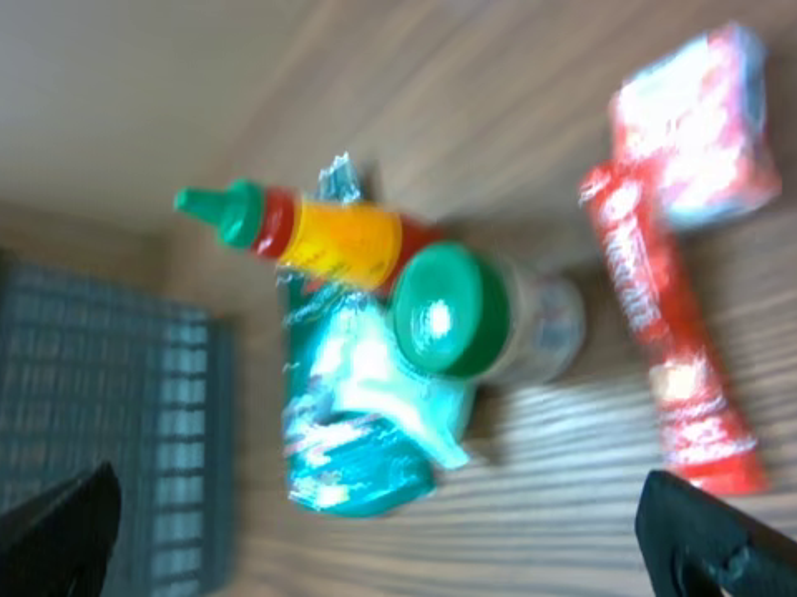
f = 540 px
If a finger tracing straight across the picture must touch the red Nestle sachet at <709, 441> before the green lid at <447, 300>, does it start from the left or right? right
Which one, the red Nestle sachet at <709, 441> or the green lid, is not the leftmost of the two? the red Nestle sachet
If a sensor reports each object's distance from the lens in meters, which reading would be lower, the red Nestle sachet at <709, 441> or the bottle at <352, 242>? the red Nestle sachet
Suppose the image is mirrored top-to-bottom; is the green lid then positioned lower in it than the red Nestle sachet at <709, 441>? yes
